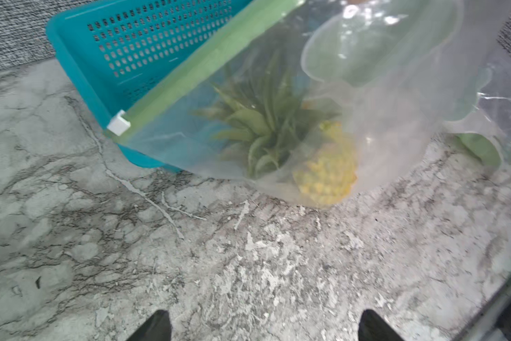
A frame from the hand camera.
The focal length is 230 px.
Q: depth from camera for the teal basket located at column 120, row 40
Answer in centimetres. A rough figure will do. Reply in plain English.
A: The teal basket sits 37cm from the camera.
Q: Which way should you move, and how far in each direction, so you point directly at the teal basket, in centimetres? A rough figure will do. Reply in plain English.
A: Aiming the tool tip at the teal basket without moving forward requires 22cm to the left and 12cm up.
